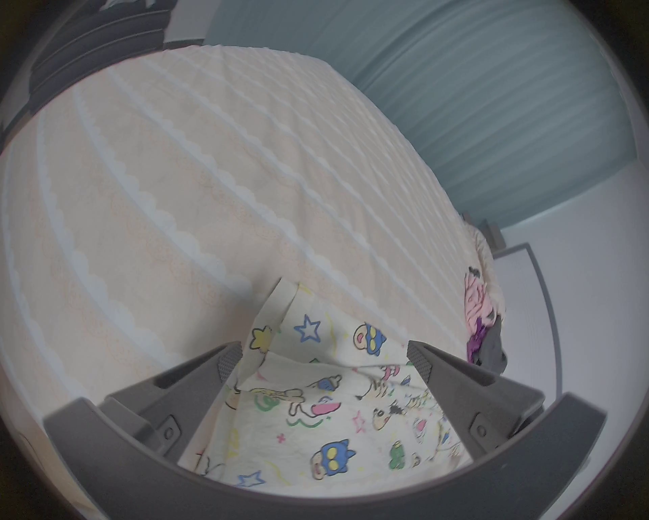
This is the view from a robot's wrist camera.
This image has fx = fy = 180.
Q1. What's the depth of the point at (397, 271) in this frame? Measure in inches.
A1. Around 11.2 in.

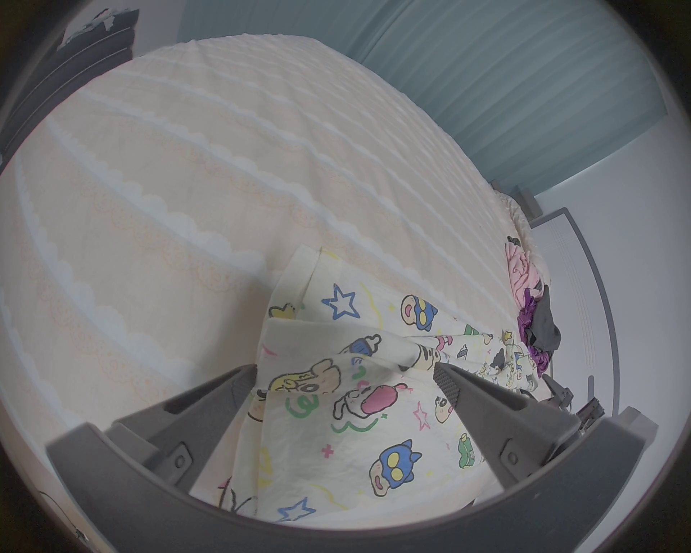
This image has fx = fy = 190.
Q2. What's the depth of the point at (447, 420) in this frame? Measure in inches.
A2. Around 5.6 in.

